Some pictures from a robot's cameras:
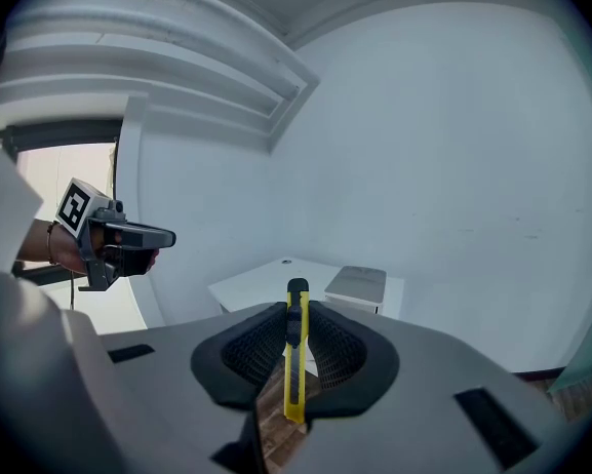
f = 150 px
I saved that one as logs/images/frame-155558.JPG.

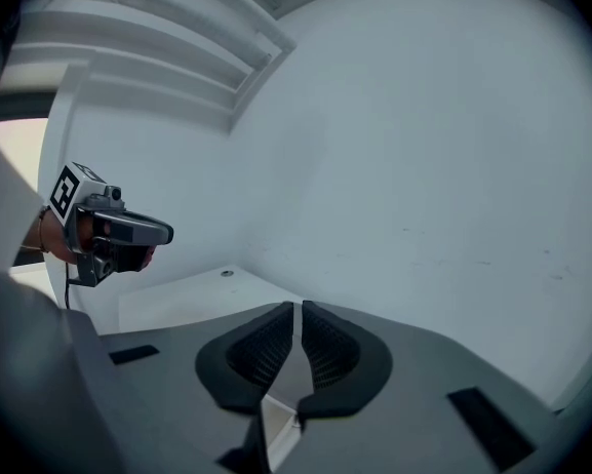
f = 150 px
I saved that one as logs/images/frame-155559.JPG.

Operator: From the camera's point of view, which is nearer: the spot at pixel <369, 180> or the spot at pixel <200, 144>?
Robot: spot at pixel <369, 180>
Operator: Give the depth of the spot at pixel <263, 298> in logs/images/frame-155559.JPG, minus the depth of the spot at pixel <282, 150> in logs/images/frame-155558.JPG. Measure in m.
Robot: -0.489
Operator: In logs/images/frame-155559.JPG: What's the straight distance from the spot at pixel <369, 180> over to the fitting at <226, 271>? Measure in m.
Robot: 0.803
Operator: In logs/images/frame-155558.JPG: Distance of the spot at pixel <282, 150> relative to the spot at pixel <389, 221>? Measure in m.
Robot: 0.914
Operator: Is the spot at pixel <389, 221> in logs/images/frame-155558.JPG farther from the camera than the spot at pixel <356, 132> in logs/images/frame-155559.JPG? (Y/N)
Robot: Y
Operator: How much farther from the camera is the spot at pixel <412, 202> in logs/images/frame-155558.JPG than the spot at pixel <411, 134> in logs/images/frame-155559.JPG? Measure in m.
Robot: 0.284
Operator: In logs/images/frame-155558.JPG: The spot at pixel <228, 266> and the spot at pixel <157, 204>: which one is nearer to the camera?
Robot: spot at pixel <157, 204>
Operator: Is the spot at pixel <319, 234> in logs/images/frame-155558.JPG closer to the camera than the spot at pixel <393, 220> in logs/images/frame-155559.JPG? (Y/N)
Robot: N
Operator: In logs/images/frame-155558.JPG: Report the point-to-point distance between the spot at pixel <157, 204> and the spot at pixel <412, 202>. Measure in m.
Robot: 1.321
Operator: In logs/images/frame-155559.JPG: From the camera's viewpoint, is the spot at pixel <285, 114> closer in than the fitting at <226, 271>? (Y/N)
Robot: Y
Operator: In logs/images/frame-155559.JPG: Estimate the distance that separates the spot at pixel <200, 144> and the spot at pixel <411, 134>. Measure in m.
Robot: 1.050
